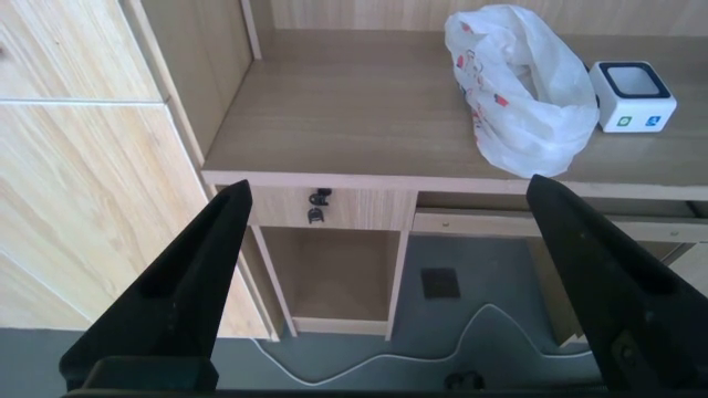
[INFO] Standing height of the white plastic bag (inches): 5.1
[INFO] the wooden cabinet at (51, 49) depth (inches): 15.3
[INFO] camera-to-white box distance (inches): 21.7
